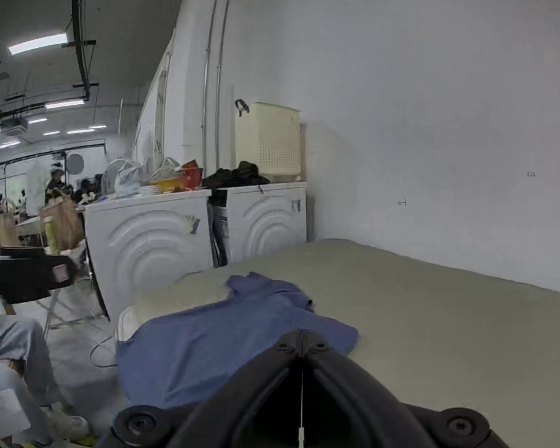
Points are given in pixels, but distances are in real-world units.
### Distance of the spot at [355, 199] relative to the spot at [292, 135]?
0.57 metres

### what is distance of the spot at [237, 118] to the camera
1.37 metres

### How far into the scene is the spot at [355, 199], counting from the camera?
1.29 metres

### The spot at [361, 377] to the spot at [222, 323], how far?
0.59 metres

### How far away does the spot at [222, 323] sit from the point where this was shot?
0.58 metres

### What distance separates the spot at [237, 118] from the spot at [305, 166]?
0.57 metres

